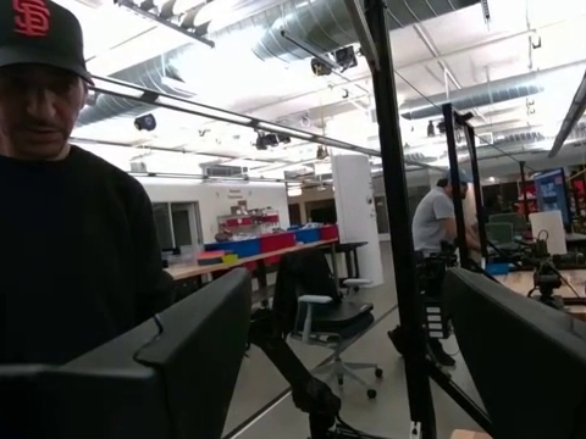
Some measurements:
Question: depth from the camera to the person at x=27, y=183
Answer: About 0.6 m.

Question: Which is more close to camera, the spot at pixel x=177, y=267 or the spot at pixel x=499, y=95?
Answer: The spot at pixel x=177, y=267.

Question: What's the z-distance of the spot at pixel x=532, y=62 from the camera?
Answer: About 4.3 m.

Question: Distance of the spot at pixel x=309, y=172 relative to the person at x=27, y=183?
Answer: About 5.1 m.

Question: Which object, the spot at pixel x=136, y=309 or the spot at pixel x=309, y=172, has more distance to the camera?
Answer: The spot at pixel x=309, y=172.

